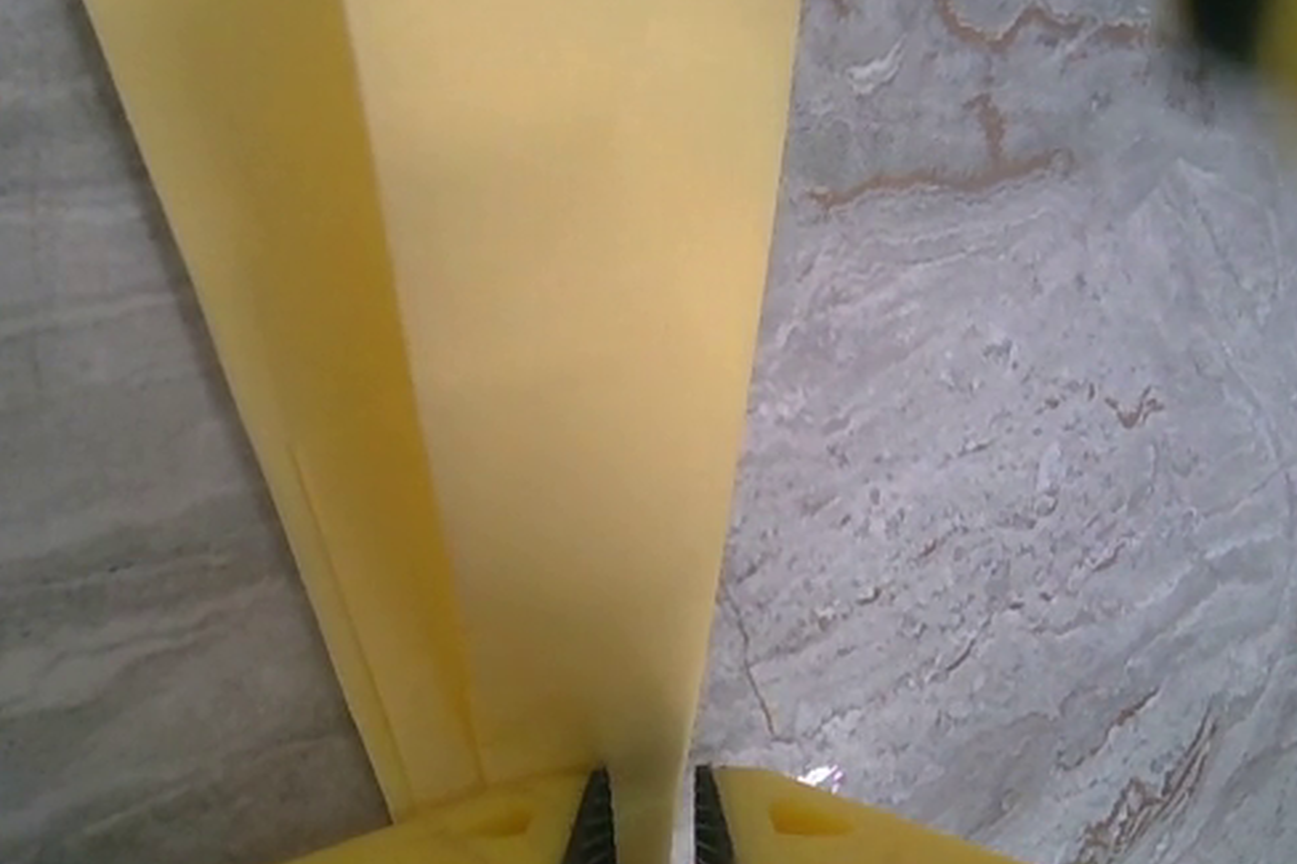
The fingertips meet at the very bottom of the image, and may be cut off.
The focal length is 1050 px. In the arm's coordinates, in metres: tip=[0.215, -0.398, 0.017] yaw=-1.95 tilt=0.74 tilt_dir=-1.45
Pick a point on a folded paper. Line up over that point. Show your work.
Folded paper: at (567, 272)
Going straight down, the gripper lands at: (641, 821)
Gap right in the picture ≈ -0.010 m
Gap up in the picture ≈ 0.049 m
Picture right, in the arm's axes = (cos(yaw), sin(yaw)) = (cos(-1.95), sin(-1.95)) = (-0.370, -0.929)
Picture up, in the arm's axes = (-sin(yaw), cos(yaw)) = (0.929, -0.370)
Move = gap right × picture right + gap up × picture up = -0.010 × (-0.370, -0.929) + 0.049 × (0.929, -0.370) = (0.049, -0.009) m
Goal = tip + move = (0.215, -0.398) + (0.049, -0.009) = (0.264, -0.407) m
Distance to move = √(0.049² + (-0.009)²) = 0.050 m
Lined up before the move (within 0.02 m)? 0.050 ≥ 0.02, so no
